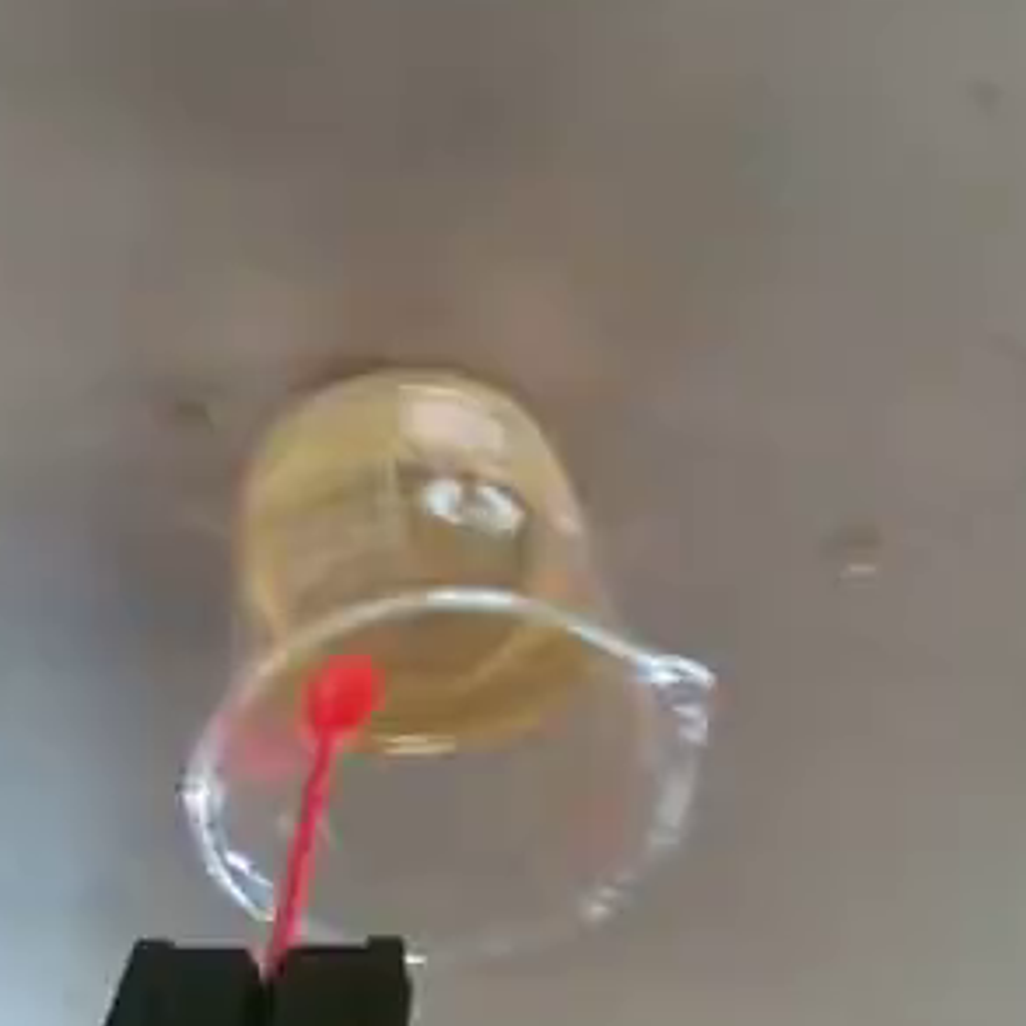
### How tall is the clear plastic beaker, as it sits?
In this pose, the height of the clear plastic beaker is 0.092 m.

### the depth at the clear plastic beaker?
The distance from the camera to the clear plastic beaker is 0.260 m.

